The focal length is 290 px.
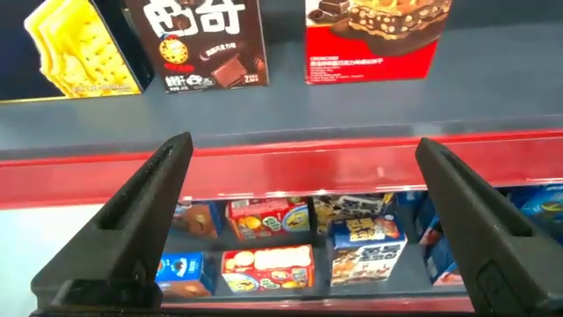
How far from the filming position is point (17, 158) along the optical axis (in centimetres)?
22.7

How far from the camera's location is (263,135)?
21.7 cm

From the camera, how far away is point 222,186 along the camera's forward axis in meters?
0.231

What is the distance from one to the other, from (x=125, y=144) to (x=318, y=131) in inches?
5.87

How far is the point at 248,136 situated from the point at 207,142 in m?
0.032

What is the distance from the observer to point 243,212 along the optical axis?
1.772ft

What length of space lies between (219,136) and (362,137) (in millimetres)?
107

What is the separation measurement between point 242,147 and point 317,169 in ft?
0.194

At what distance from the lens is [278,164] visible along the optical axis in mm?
220

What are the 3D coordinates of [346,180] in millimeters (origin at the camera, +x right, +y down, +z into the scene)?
(50, 15, 224)

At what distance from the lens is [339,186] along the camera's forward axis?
8.88 inches

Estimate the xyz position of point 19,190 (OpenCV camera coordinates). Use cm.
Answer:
(-21.6, 2.5, 23.6)

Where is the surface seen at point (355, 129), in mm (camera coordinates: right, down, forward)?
(55, -23, 213)

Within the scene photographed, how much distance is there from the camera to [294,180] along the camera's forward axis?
0.735 ft

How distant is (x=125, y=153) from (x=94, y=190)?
0.045 m

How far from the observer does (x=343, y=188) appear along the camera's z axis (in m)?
0.226

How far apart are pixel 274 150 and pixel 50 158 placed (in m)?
0.178

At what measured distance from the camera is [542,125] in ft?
0.664
